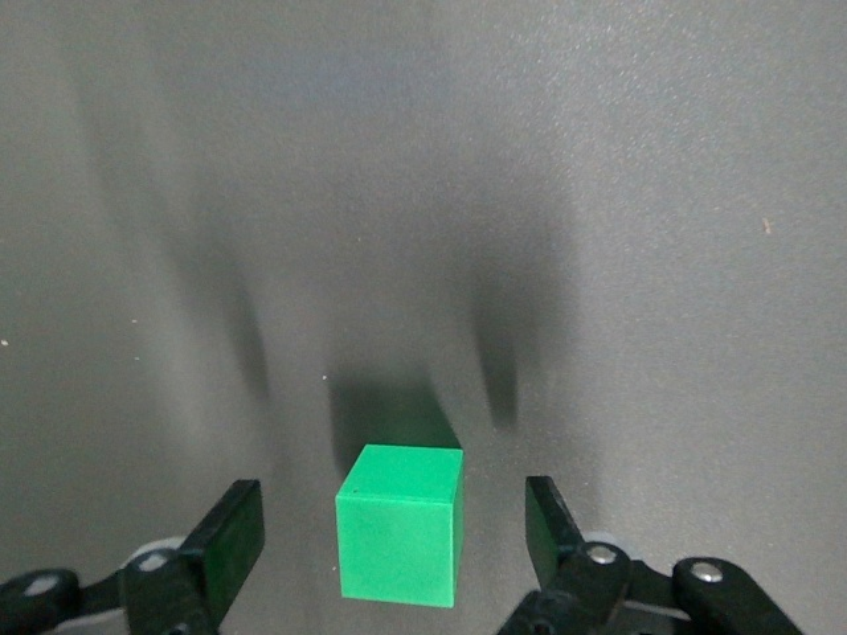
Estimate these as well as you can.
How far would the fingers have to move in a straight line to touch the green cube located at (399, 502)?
~2.5 centimetres.

